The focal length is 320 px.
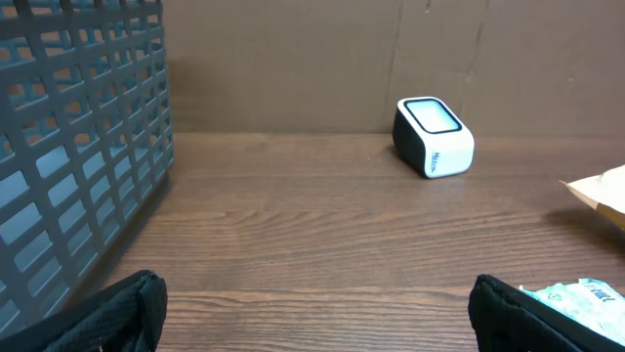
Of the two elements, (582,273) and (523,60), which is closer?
(582,273)

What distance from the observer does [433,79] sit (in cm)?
58.0

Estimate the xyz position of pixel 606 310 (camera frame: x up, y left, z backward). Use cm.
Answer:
(-11.0, -24.2, -25.9)

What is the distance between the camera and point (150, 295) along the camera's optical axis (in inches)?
3.51

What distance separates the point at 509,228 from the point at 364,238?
0.182 m

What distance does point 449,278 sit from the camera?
316 mm

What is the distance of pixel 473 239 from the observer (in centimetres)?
36.6

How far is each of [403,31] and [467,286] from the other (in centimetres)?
42.3

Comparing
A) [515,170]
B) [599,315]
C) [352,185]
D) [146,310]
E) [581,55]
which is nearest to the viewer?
[146,310]

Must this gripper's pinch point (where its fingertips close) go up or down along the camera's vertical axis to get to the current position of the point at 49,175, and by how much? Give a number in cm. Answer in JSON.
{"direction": "up", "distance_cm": 3.5}

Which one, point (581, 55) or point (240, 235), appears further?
point (581, 55)

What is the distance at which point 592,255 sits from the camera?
346 millimetres

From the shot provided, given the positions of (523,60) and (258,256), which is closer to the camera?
(258,256)

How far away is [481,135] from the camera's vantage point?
633 mm

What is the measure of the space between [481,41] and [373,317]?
20.10 inches

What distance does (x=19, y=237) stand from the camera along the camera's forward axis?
187 mm

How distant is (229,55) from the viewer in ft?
1.824

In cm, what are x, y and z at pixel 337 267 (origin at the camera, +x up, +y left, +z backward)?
(-9.3, -2.5, -32.5)

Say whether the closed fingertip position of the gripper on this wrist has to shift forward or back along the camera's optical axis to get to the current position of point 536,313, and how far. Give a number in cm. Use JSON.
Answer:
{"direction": "back", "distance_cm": 2.6}

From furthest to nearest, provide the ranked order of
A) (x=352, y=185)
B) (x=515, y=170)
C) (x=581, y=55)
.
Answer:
(x=581, y=55) > (x=515, y=170) > (x=352, y=185)

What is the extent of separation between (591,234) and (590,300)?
153mm

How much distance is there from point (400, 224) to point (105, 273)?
32.1 cm

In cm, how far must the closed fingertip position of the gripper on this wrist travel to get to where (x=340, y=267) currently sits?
23.9

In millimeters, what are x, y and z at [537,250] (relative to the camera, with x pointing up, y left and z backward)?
(-83, -251, -352)

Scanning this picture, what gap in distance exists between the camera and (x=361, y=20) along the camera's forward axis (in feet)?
1.738

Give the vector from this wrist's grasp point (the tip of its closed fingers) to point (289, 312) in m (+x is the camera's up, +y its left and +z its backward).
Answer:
(-0.085, 0.020, -0.183)

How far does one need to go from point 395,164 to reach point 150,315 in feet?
1.530
